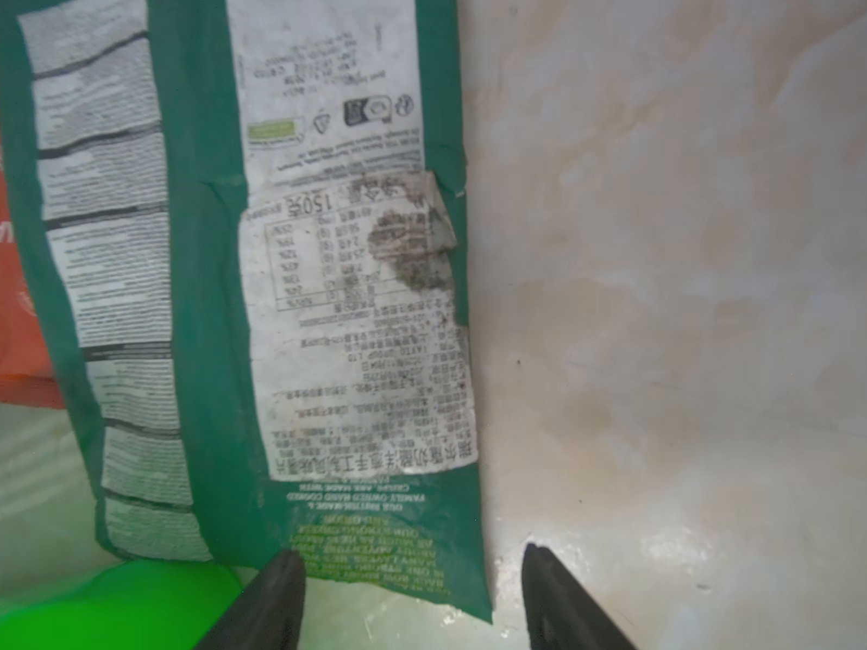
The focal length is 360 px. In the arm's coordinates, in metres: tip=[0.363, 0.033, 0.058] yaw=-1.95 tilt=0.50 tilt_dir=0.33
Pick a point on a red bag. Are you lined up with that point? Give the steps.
Red bag: at (17, 381)
Where the gripper would land: (446, 501)
Error right in the picture ~ -0.217 m
Error up in the picture ~ 0.026 m
Picture right, in the arm's axes = (cos(yaw), sin(yaw)) = (cos(-1.95), sin(-1.95)) = (-0.370, -0.929)
Picture up, in the arm's axes = (-sin(yaw), cos(yaw)) = (0.929, -0.370)
Move = error right * picture right + error up * picture up = -0.217 * (-0.370, -0.929) + 0.026 * (0.929, -0.370) = (0.104, 0.192) m
Goal = tip + move = (0.363, 0.033) + (0.104, 0.192) = (0.467, 0.225) m
Length of the move = sqrt(0.104**2 + 0.192**2) = 0.218 m
Lined up (within 0.02 m)? 0.218 >= 0.02, so no
